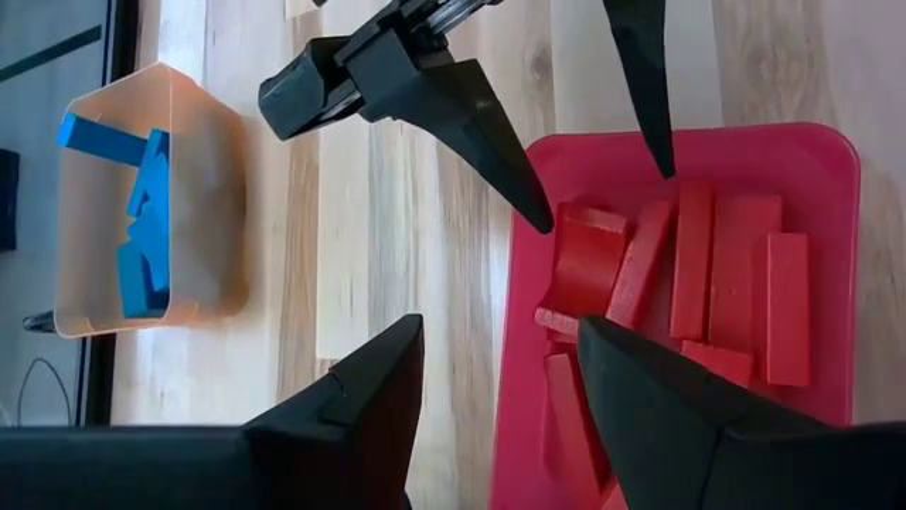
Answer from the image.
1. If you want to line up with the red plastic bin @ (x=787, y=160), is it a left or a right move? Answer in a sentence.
For the red plastic bin @ (x=787, y=160), it's right.
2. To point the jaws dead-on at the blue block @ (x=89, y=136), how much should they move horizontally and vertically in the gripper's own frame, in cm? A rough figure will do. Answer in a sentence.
Jog 30 centimetres left and 2 centimetres up.
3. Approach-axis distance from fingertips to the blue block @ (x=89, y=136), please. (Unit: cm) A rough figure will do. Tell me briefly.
Approximately 26 centimetres.
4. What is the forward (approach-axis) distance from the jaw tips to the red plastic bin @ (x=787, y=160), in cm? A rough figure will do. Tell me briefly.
10 centimetres along the approach axis.
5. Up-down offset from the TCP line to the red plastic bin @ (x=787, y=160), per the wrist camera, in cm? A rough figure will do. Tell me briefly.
Estimate: 3 centimetres up.
